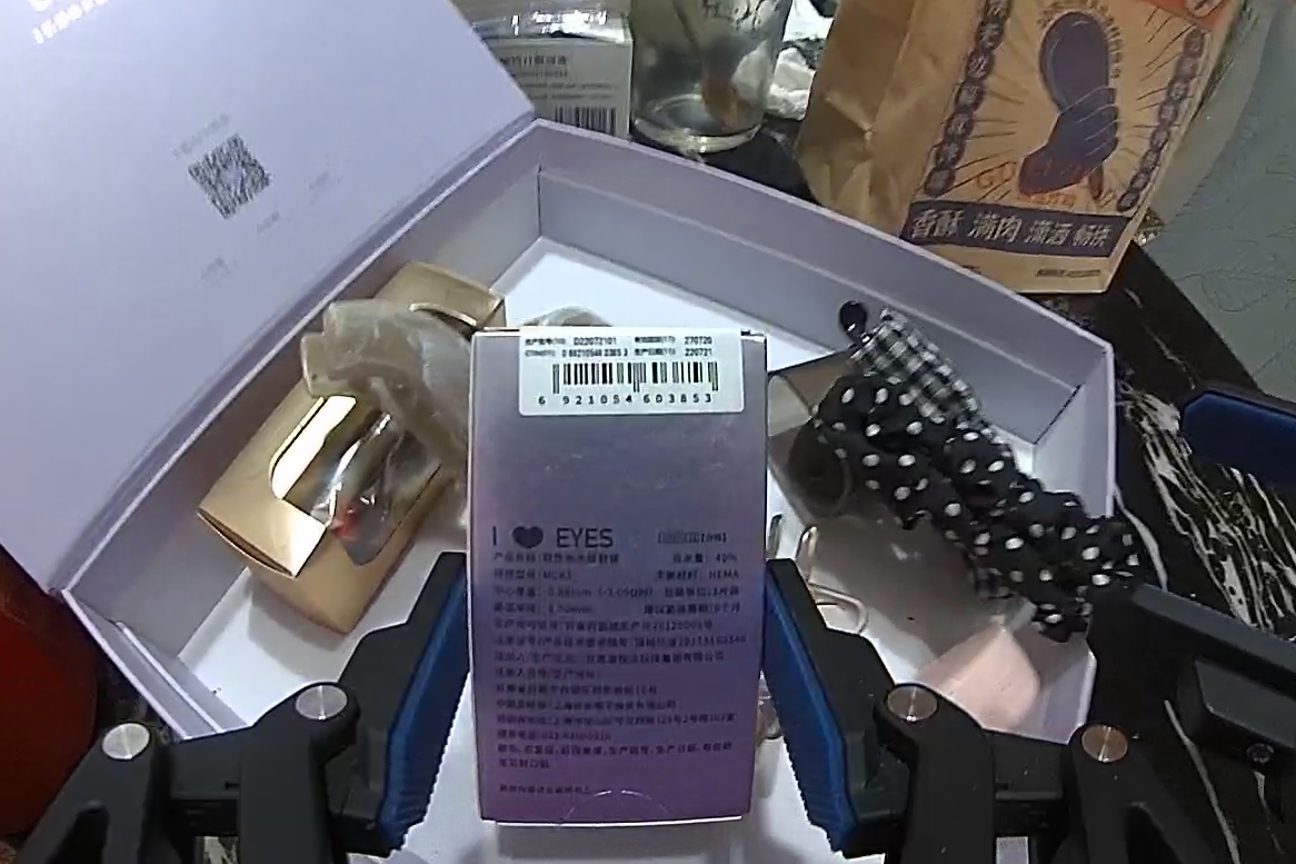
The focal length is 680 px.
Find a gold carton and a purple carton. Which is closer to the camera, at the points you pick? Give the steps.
Gold carton: at (331, 487), depth ~ 15.9 cm
Purple carton: at (615, 447), depth ~ 11.3 cm
Depths: 11.3 < 15.9
Closer: purple carton
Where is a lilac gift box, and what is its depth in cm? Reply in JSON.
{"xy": [78, 291], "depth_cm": 13.2}
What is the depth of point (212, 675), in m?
0.163
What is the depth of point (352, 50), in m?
0.190
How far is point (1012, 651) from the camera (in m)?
0.126
